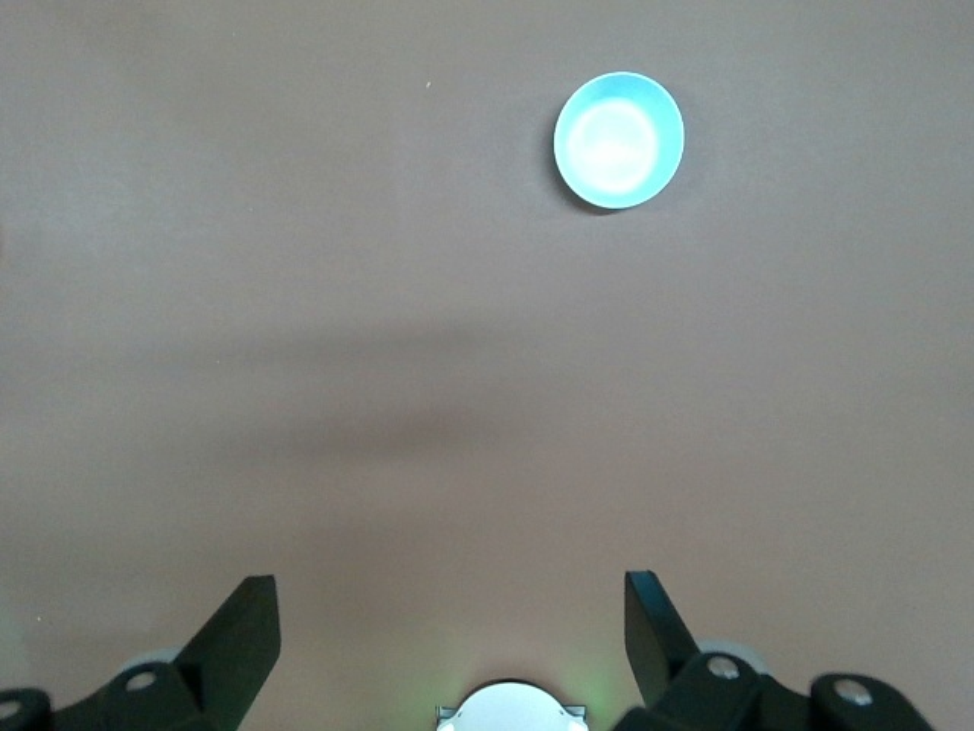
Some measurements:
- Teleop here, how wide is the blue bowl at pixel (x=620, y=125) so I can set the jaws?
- 12.2 centimeters.
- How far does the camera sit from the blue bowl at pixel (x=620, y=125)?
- 57.4 centimeters.
